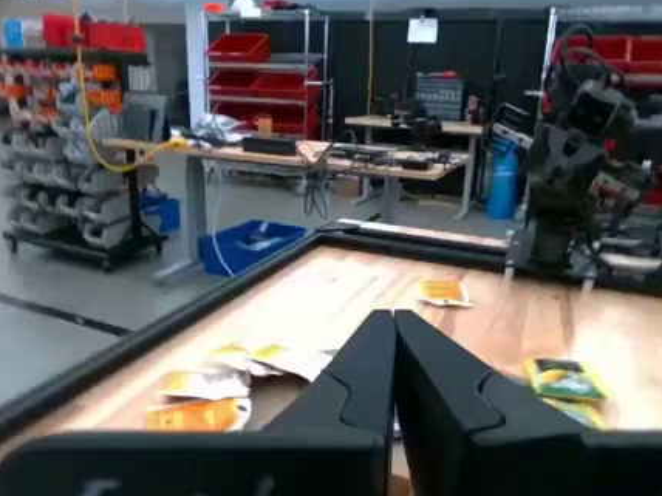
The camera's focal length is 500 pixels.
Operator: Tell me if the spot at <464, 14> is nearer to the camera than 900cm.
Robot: Yes
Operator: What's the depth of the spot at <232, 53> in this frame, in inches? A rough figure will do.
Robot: 196in
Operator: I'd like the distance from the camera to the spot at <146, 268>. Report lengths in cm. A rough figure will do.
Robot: 305cm
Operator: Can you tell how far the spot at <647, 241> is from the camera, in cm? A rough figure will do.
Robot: 355cm
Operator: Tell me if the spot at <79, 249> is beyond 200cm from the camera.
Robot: Yes
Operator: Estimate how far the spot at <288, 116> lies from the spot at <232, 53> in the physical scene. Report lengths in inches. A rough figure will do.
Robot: 34in
